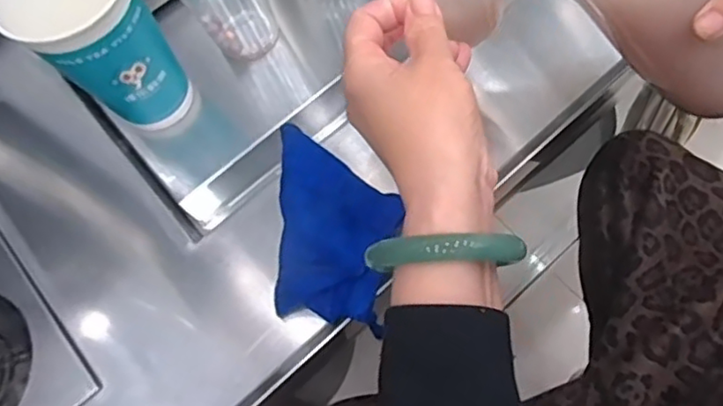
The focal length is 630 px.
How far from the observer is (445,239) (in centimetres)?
25.5

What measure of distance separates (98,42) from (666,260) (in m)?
0.460

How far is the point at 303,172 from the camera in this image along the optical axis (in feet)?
1.448

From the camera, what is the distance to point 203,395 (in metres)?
0.939

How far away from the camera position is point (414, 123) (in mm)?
271

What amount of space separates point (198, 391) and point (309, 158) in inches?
23.73

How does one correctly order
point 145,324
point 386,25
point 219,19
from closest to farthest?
1. point 386,25
2. point 219,19
3. point 145,324

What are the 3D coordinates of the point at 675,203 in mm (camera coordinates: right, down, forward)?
(278, 0, 532)

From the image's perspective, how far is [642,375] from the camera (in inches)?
18.04

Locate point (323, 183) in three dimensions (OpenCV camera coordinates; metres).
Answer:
(-0.025, -0.013, 0.435)

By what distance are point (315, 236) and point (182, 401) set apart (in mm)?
595

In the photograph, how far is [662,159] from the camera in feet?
1.852

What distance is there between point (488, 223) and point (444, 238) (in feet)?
0.083

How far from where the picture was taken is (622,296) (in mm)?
524

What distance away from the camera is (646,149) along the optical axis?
58.1cm

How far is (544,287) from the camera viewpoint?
42.42 inches

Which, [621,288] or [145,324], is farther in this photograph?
[145,324]

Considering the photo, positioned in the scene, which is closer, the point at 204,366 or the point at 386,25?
the point at 386,25

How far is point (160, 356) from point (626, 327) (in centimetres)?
64.5

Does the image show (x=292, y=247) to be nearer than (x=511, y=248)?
No

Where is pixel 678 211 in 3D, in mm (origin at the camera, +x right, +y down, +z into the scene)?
(279, 8, 529)

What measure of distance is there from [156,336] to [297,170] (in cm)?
56.2

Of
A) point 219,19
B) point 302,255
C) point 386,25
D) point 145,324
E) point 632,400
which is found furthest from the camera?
point 145,324
